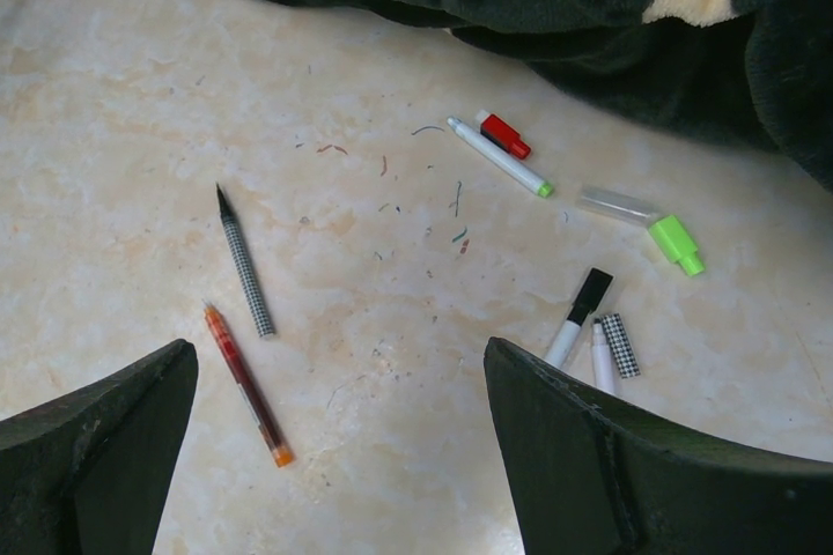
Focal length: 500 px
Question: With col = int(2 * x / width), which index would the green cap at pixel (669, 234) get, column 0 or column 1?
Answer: Column 1

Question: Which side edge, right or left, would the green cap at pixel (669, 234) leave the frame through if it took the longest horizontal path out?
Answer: Left

